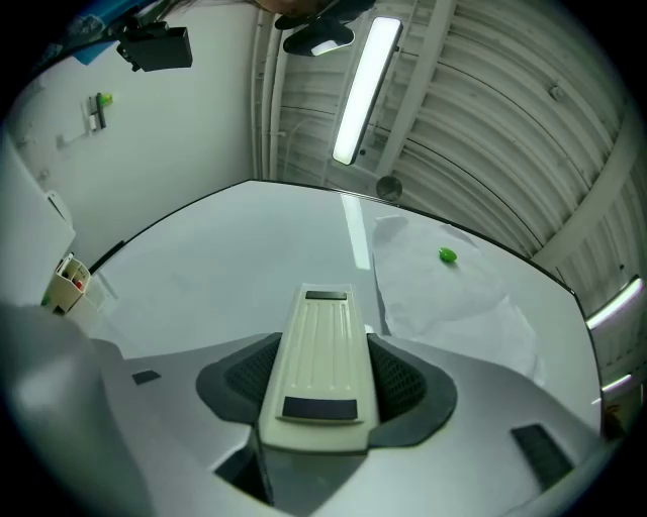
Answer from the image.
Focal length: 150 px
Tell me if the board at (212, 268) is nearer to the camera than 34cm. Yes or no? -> yes
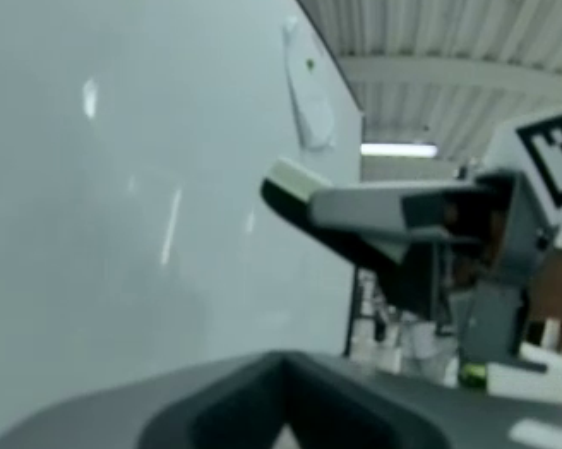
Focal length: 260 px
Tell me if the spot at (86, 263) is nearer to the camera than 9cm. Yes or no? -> no
